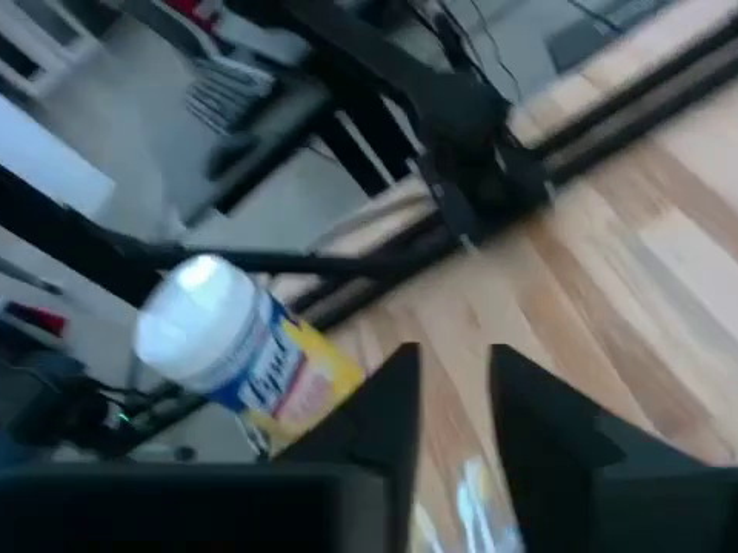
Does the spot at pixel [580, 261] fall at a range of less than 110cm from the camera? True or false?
True.
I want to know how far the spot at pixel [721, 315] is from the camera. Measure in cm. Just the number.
38
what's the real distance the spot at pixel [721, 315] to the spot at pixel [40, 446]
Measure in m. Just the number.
0.77
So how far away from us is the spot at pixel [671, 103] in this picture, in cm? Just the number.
51
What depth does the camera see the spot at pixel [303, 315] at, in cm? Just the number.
65
